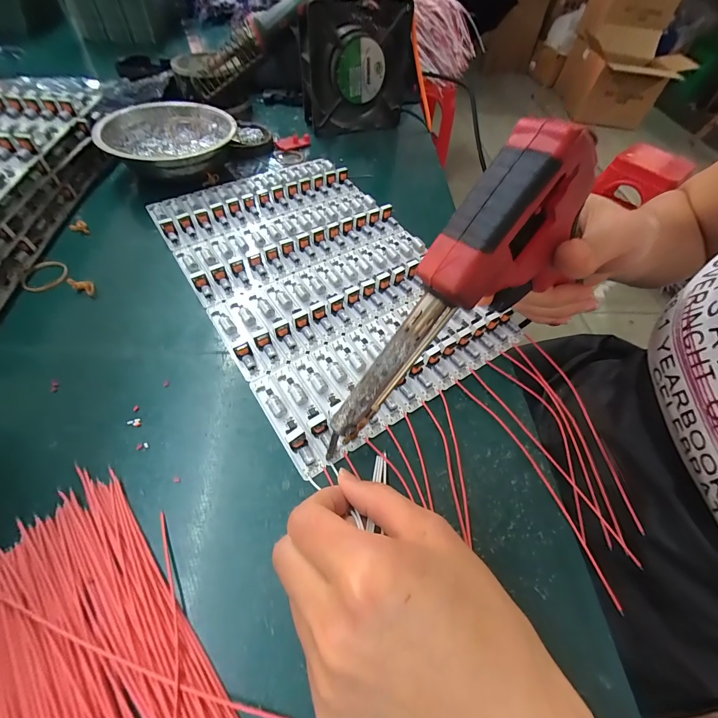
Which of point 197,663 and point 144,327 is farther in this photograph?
point 144,327

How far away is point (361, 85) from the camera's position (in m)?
0.397

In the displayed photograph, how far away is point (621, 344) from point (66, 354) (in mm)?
469

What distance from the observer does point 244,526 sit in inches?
6.96

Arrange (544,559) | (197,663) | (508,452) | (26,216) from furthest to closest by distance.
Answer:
(26,216)
(508,452)
(544,559)
(197,663)

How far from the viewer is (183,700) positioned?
136mm

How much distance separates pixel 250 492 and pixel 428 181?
35.5 cm

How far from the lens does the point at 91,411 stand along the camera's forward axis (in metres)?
0.206

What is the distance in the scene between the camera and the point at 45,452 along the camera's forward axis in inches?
7.53

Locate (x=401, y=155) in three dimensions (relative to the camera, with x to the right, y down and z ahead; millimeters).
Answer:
(52, -248, 410)

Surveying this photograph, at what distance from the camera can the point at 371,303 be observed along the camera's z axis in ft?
0.864

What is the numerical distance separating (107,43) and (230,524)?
0.906m

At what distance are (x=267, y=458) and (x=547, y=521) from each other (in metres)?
0.161

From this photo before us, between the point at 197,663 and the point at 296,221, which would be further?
the point at 296,221

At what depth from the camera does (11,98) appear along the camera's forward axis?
1.046ft

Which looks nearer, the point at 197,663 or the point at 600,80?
the point at 197,663

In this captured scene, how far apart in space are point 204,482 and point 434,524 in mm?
126

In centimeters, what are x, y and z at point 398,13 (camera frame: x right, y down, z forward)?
(4.3, -37.0, 36.1)

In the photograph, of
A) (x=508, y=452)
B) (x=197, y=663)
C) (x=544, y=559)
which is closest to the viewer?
(x=197, y=663)

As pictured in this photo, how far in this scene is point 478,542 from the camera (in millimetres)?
177

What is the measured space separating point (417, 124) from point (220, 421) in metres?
0.469

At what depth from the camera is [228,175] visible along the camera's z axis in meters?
0.358

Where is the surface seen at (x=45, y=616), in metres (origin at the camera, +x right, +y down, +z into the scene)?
(-0.135, 0.111, 0.145)
